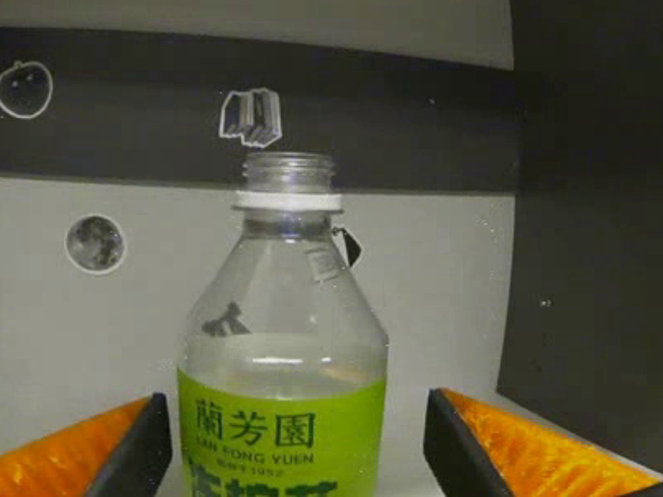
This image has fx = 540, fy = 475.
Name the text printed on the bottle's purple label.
The label is green, not purple, and it reads "蘭芳園 LAN FONG YUEN".

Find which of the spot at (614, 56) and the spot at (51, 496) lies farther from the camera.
the spot at (614, 56)

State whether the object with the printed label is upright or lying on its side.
upright

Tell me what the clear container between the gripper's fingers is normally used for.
It is normally used for holding a drink.

